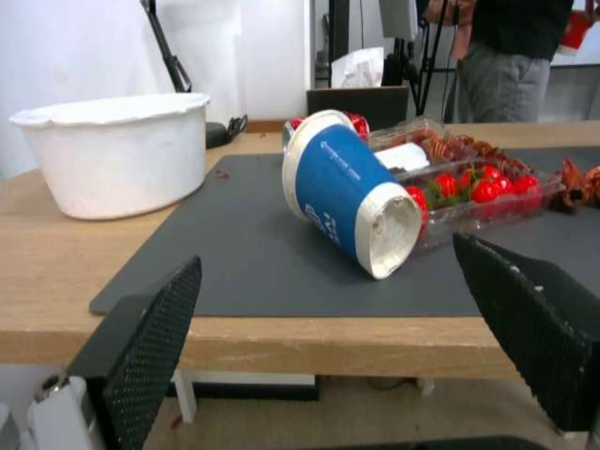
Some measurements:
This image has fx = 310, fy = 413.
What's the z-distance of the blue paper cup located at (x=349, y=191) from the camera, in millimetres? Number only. 234
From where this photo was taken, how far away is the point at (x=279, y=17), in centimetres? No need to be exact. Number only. 71
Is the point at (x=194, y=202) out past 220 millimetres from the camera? Yes
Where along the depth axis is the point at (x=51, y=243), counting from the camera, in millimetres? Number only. 315
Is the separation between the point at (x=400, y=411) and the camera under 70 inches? Yes
